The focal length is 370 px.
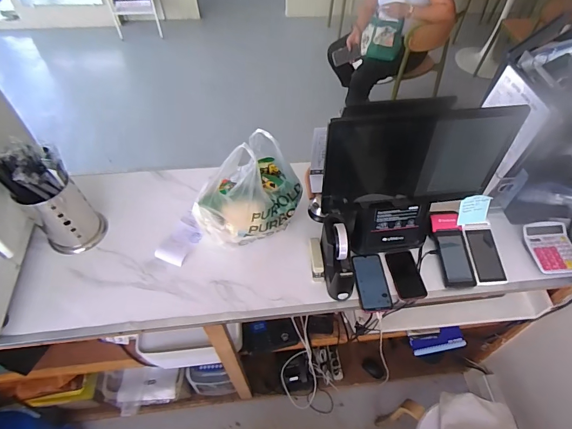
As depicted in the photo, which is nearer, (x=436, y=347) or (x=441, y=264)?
(x=441, y=264)

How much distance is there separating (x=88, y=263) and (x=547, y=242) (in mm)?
1175

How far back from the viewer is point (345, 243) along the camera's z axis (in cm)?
81.4

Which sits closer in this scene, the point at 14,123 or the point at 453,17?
the point at 14,123

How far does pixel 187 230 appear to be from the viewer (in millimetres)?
981

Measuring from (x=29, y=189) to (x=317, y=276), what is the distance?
62.2 centimetres

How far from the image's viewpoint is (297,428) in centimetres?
136.2

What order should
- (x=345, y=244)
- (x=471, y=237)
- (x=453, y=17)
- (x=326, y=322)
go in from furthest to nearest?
(x=453, y=17) → (x=326, y=322) → (x=471, y=237) → (x=345, y=244)

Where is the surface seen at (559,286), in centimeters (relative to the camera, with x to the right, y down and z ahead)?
(72.5, 19.2, 90.5)

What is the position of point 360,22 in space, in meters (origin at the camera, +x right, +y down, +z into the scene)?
(0.440, -1.089, 2.204)

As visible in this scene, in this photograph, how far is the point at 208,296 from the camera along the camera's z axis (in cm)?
85.5

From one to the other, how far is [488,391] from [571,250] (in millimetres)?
681

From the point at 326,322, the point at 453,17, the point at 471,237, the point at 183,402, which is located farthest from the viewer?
the point at 453,17

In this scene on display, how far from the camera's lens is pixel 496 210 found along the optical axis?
1.012m

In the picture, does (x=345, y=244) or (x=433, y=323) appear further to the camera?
(x=433, y=323)

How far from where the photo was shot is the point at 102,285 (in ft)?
2.953

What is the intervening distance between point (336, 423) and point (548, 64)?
1346mm

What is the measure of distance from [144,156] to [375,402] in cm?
197.6

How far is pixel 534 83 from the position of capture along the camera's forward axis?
2.811 ft

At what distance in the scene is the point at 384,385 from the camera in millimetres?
1408

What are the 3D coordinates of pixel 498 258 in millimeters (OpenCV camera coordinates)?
(541, 114, 888)

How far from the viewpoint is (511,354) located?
1182 millimetres

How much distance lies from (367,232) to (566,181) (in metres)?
0.479
